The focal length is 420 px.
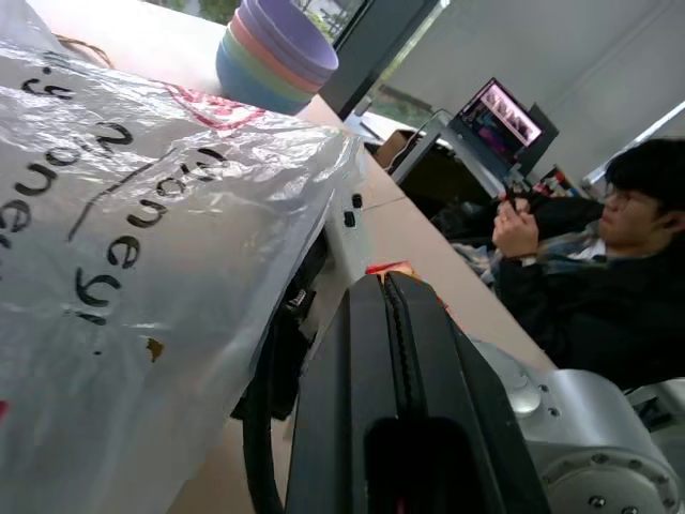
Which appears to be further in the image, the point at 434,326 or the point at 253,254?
the point at 253,254

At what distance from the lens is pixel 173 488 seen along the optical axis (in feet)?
0.343

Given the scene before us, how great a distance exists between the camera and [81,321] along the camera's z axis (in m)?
0.097

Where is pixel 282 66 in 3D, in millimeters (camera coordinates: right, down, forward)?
(-59, -192, 420)

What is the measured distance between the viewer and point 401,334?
72 millimetres

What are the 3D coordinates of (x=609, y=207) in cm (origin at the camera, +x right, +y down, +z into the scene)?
(59.5, -11.4, 92.2)

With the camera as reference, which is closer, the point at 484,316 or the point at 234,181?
the point at 234,181

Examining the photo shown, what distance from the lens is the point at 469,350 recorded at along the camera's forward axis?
72 mm

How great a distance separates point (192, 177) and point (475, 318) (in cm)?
47.1

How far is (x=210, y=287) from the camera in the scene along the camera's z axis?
0.341 feet

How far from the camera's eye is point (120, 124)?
119 millimetres

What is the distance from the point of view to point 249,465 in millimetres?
114

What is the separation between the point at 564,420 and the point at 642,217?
2.888 ft

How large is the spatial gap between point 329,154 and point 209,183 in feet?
0.132

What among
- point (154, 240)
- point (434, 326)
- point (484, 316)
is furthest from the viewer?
point (484, 316)

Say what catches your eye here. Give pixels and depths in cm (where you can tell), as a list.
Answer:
- film (130, 215)
- seated person (600, 267): 89.7 cm

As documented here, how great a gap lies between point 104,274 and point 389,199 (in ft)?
1.653

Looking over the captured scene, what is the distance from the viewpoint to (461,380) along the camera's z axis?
64mm
